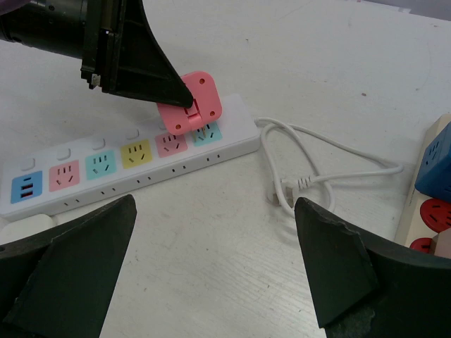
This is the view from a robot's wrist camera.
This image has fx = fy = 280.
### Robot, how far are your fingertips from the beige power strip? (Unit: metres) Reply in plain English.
The straight-line distance between the gripper tips and the beige power strip is 0.213 m.

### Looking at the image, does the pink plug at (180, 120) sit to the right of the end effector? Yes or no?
No.

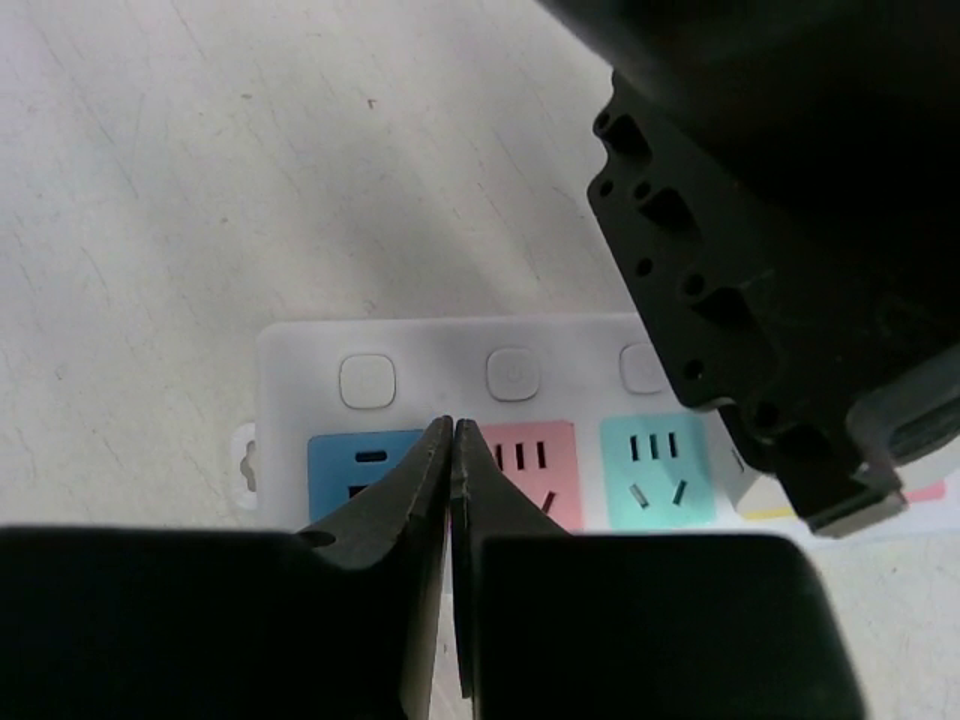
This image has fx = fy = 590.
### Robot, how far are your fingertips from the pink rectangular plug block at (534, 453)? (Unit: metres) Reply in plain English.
The straight-line distance between the gripper tips and the pink rectangular plug block at (534, 453) is 0.032 m.

